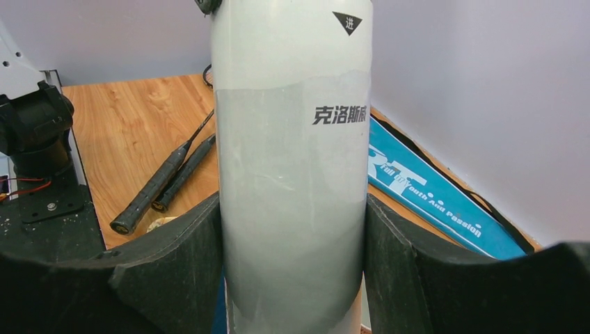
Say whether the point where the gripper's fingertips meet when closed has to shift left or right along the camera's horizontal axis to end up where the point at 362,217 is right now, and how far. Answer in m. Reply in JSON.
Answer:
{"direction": "right", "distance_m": 0.033}

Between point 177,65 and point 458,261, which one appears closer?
point 458,261

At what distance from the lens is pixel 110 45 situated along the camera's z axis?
67.5 cm

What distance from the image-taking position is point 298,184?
0.322ft

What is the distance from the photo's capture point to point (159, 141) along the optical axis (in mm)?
571

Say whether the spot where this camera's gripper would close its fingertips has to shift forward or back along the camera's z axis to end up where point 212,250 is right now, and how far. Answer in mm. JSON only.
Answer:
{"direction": "back", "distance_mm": 32}

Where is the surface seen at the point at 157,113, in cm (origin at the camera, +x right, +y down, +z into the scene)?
(-28.4, -10.9, 62.8)

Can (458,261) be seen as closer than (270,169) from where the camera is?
Yes

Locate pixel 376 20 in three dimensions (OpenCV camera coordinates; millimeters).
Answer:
(230, -396, 810)

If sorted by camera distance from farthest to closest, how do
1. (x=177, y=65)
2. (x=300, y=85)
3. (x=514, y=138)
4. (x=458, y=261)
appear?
(x=177, y=65), (x=514, y=138), (x=300, y=85), (x=458, y=261)

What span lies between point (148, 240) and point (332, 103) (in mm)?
70

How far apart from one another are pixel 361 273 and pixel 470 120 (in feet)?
2.239

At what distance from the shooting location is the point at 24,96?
35.9cm

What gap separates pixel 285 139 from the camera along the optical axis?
9.5 cm

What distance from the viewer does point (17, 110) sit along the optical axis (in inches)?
13.95

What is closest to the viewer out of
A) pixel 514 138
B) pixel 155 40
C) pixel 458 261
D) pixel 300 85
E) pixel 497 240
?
pixel 458 261

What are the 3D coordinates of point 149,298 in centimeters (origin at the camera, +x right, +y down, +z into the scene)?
(-3.3, 3.1, 6.8)

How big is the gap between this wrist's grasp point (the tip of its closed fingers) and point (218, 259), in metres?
0.040

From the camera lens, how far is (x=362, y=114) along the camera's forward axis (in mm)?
107

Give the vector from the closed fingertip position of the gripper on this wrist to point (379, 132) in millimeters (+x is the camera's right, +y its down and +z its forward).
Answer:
(224, -100, 592)

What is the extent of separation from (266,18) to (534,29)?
67.7cm

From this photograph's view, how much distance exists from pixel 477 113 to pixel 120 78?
847 mm

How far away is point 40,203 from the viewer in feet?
1.376

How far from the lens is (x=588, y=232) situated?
55.3 centimetres

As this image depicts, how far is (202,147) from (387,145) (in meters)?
0.427

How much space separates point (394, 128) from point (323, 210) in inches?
30.19
